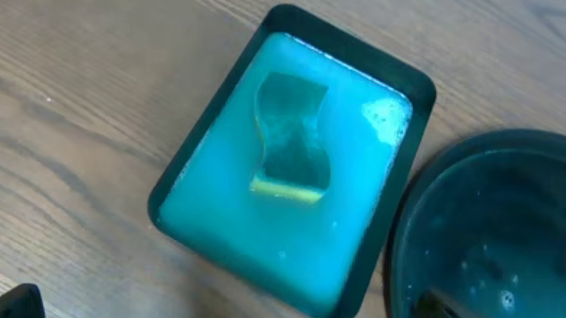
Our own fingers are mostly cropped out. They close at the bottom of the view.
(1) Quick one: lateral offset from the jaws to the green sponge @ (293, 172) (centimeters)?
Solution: right: 5.5 cm
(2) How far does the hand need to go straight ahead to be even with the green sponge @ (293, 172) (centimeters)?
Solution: ~29.2 cm
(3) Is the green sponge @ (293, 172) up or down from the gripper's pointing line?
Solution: down
